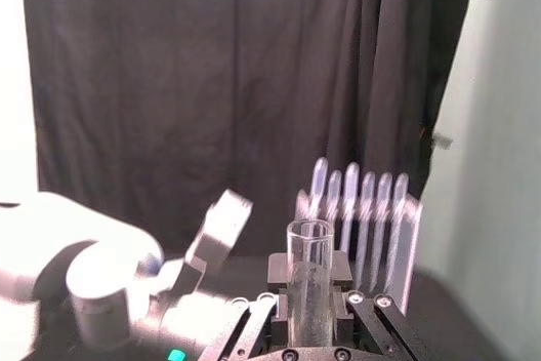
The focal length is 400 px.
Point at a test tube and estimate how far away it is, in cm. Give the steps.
Position in the image: (315, 317)
Edges: (288, 283), (329, 283)
Size in the image = 329 − 288 = 41 px
Physical size ≈ 1.5 cm
Depth = focal length × physical size / size in the image = 400 × 1.5 / 41 = 14.6 cm
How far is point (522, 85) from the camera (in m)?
0.980
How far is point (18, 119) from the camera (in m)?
1.186
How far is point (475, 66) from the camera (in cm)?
120.1
